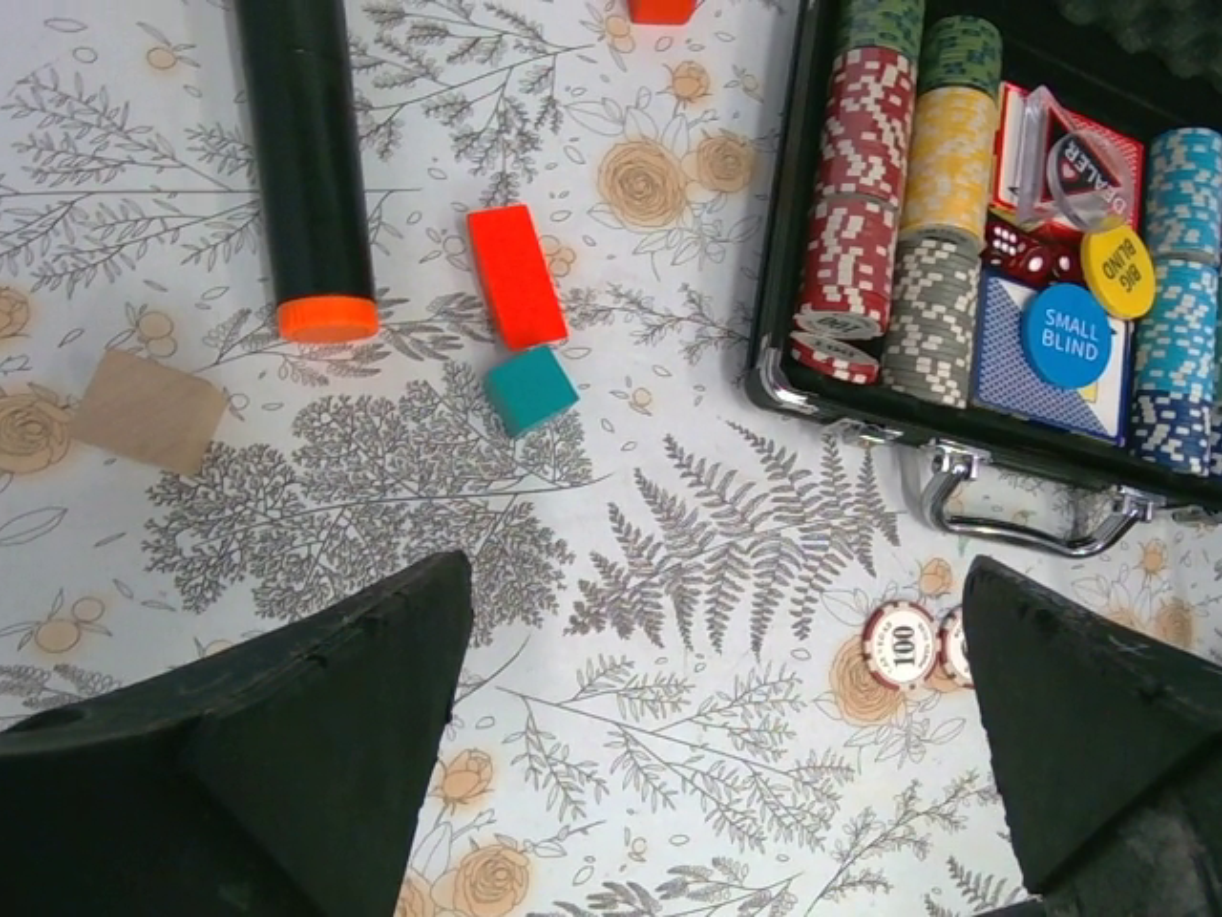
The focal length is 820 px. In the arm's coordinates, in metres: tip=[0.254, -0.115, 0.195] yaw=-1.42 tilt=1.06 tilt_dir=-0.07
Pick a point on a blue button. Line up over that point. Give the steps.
Blue button: pixel (1064, 323)
Spot straight below the gripper: (541, 580)
Error right in the image ≈ 0.232 m
Error up in the image ≈ 0.120 m
Image right, in the arm's axes = (cos(yaw), sin(yaw)) = (cos(-1.42), sin(-1.42)) = (0.150, -0.989)
Image up, in the arm's axes = (-sin(yaw), cos(yaw)) = (0.989, 0.150)
Move = error right × image right + error up × image up = 0.232 × (0.150, -0.989) + 0.120 × (0.989, 0.150) = (0.153, -0.211) m
New position = tip + move = (0.254, -0.115) + (0.153, -0.211) = (0.407, -0.326) m
Distance to move = √(0.153² + (-0.211)²) = 0.261 m
Lined up to begin with (within 0.02 m)? 0.261 ≥ 0.02, so no
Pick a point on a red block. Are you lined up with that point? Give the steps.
Red block: pixel (524, 304)
Spot straight below the gripper: (541, 580)
Error right in the image ≈ -0.014 m
Error up in the image ≈ 0.103 m
Image right, in the arm's axes = (cos(yaw), sin(yaw)) = (cos(-1.42), sin(-1.42)) = (0.150, -0.989)
Image up, in the arm's axes = (-sin(yaw), cos(yaw)) = (0.989, 0.150)
Move = error right × image right + error up × image up = -0.014 × (0.150, -0.989) + 0.103 × (0.989, 0.150) = (0.100, 0.029) m
New position = tip + move = (0.254, -0.115) + (0.100, 0.029) = (0.354, -0.086) m
Distance to move = √(0.100² + 0.029²) = 0.104 m
Lined up (within 0.02 m)? 0.104 ≥ 0.02, so no
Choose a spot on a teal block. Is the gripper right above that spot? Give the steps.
Teal block: pixel (529, 386)
Spot straight below the gripper: (541, 580)
Error right in the image ≈ -0.012 m
Error up in the image ≈ 0.070 m
Image right, in the arm's axes = (cos(yaw), sin(yaw)) = (cos(-1.42), sin(-1.42)) = (0.150, -0.989)
Image up, in the arm's axes = (-sin(yaw), cos(yaw)) = (0.989, 0.150)
Move = error right × image right + error up × image up = -0.012 × (0.150, -0.989) + 0.070 × (0.989, 0.150) = (0.067, 0.022) m
New position = tip + move = (0.254, -0.115) + (0.067, 0.022) = (0.321, -0.093) m
Distance to move = √(0.067² + 0.022²) = 0.071 m
Lined up (within 0.02 m)? 0.071 ≥ 0.02, so no
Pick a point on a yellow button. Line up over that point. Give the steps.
Yellow button: pixel (1119, 276)
Spot straight below the gripper: (541, 580)
Error right in the image ≈ 0.264 m
Error up in the image ≈ 0.146 m
Image right, in the arm's axes = (cos(yaw), sin(yaw)) = (cos(-1.42), sin(-1.42)) = (0.150, -0.989)
Image up, in the arm's axes = (-sin(yaw), cos(yaw)) = (0.989, 0.150)
Move = error right × image right + error up × image up = 0.264 × (0.150, -0.989) + 0.146 × (0.989, 0.150) = (0.184, -0.239) m
New position = tip + move = (0.254, -0.115) + (0.184, -0.239) = (0.438, -0.354) m
Distance to move = √(0.184² + (-0.239)²) = 0.302 m
Lined up to begin with (within 0.02 m)? 0.302 ≥ 0.02, so no
